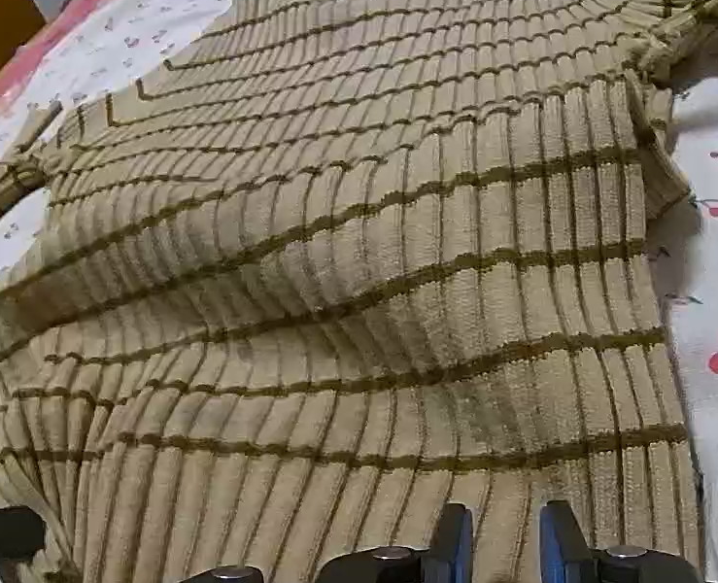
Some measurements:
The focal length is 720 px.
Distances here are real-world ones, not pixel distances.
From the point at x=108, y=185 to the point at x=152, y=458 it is 21 centimetres.
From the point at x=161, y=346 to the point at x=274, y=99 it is 18 centimetres.
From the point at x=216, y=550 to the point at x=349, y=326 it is 8 centimetres.
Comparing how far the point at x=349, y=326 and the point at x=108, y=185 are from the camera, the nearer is the point at x=349, y=326.
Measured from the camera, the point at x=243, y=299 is 26 centimetres away.
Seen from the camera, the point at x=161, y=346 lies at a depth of 28 centimetres.
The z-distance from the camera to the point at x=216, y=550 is 22 centimetres.
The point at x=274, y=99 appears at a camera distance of 40 centimetres.
